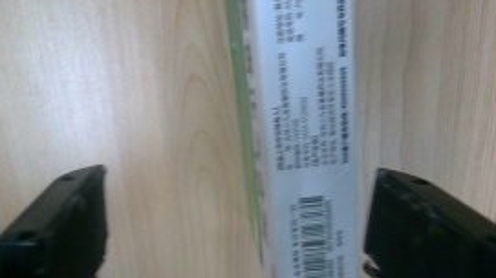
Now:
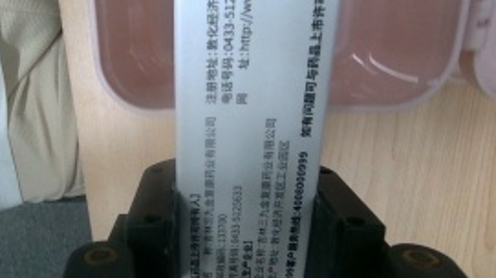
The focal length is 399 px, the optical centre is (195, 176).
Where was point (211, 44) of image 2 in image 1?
moved
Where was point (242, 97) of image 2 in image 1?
moved
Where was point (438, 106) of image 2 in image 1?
out of view
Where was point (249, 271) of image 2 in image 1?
moved
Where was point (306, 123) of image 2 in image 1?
moved
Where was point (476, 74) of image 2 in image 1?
out of view
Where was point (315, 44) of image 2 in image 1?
moved
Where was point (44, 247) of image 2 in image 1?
hidden
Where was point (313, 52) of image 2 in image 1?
moved
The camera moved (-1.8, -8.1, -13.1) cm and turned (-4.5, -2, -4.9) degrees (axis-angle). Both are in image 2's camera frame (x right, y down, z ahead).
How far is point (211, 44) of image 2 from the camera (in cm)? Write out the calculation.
Match in image 1: it moved, so can't triangulate
Depth ~ 7.5 cm
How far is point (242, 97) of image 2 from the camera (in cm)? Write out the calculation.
Match in image 1: it moved, so can't triangulate
Depth ~ 7.9 cm
